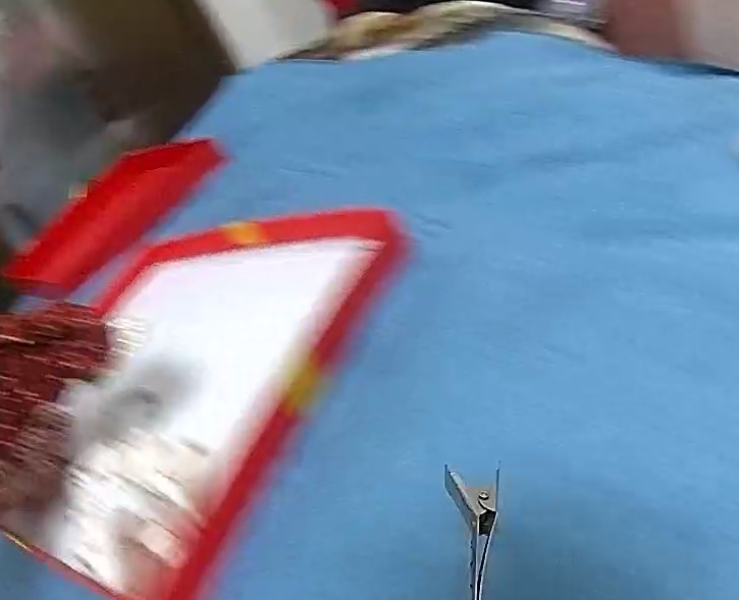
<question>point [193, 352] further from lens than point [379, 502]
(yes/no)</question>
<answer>yes</answer>
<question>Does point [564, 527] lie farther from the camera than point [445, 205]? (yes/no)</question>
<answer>no</answer>
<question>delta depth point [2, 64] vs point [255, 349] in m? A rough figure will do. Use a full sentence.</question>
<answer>Depth-wise, point [2, 64] exceeds point [255, 349] by 0.57 m.</answer>
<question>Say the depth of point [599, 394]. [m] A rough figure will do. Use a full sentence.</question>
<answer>Along the camera's viewing axis, point [599, 394] is 0.25 m out.</answer>
